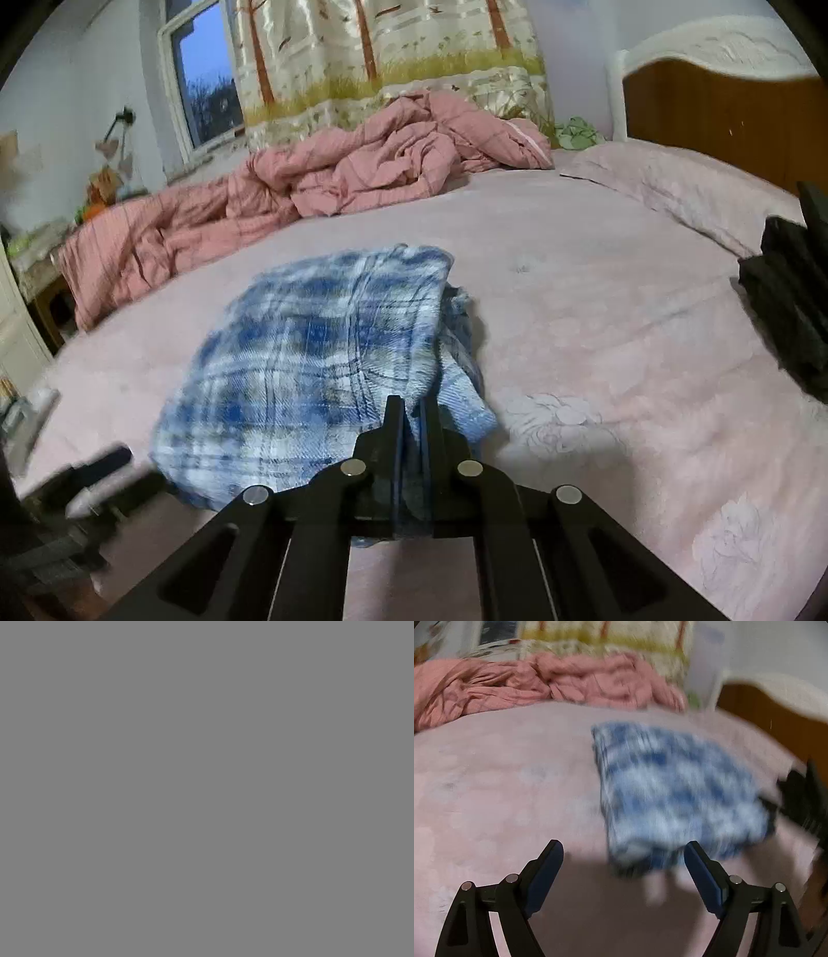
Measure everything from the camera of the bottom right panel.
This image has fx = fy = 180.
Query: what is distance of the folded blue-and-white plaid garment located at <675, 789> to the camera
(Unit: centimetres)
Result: Looks like 14.7 centimetres.
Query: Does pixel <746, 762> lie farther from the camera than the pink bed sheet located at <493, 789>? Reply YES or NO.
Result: YES
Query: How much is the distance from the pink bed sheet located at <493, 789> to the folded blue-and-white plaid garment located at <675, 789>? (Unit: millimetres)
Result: Approximately 214 millimetres.
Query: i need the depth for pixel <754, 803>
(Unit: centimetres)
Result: 15.6 centimetres from the camera.
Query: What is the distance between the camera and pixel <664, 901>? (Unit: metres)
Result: Somewhere near 0.122 metres.
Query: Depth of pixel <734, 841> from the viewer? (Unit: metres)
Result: The camera is 0.132 metres from pixel <734, 841>.
